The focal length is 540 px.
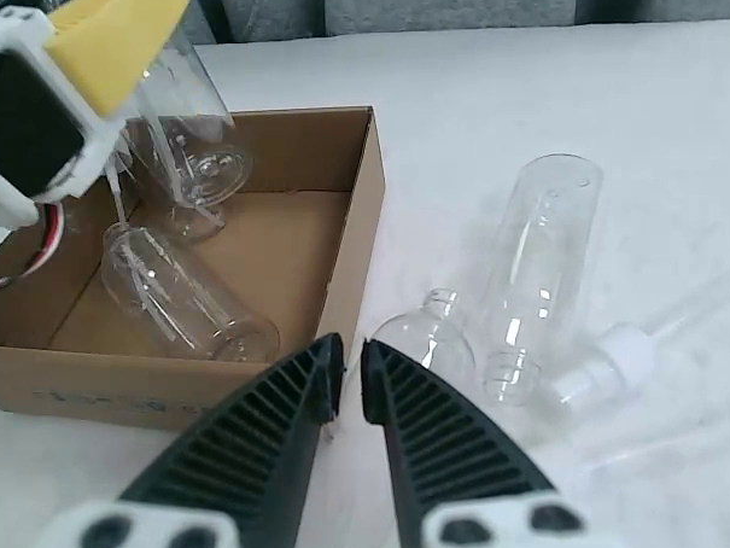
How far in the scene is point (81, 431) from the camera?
0.752ft

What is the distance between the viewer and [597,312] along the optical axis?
237 millimetres

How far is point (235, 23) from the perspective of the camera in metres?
0.468

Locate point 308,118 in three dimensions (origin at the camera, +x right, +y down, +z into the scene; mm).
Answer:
(-28, -78, 273)

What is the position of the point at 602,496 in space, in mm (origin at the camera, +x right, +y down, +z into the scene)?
(82, 77, 187)

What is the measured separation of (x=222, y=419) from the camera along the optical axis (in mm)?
102

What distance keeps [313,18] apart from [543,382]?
36.1cm

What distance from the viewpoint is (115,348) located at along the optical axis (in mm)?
258

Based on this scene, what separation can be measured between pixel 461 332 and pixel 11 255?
20.0cm

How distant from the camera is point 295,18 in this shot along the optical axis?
0.450 meters

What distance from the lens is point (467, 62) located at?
0.386m

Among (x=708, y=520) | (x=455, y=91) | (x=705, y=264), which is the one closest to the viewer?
(x=708, y=520)

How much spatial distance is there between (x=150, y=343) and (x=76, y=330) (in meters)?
0.043

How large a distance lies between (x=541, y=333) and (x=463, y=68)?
0.226 m

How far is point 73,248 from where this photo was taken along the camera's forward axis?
287 mm

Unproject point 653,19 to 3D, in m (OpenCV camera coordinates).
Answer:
(0.202, -0.178, 0.381)

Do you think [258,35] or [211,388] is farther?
[258,35]

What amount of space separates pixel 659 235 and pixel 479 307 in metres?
0.097

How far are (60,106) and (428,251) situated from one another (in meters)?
0.173

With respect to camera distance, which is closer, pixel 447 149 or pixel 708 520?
pixel 708 520

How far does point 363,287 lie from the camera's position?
0.257 m

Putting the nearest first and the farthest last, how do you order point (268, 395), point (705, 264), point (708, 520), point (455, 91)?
point (268, 395) < point (708, 520) < point (705, 264) < point (455, 91)
